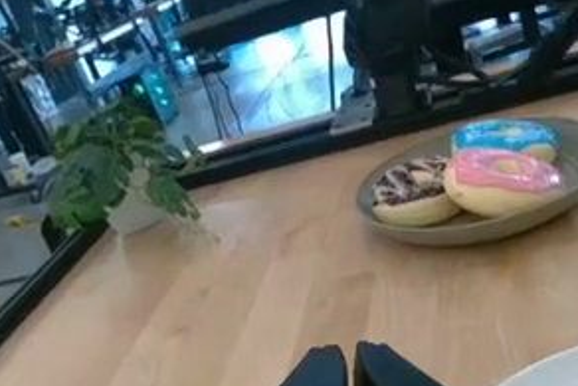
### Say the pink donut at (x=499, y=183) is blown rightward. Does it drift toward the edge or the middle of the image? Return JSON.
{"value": "the edge"}

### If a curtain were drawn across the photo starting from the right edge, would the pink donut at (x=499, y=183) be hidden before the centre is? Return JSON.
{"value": "yes"}

